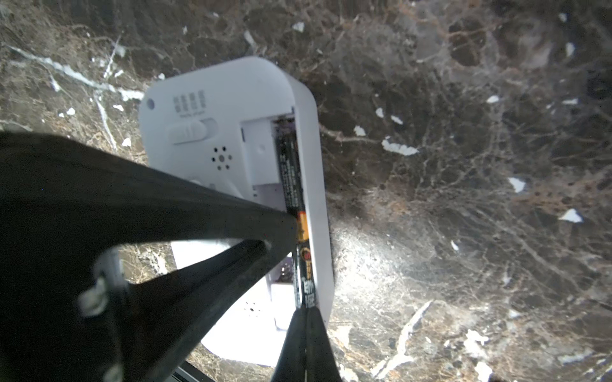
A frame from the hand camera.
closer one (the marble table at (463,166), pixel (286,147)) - Pixel (286,147).
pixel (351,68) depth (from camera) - 11 cm.
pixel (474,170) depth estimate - 11 cm.
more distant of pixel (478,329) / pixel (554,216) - Pixel (478,329).
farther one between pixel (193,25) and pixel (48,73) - Pixel (48,73).
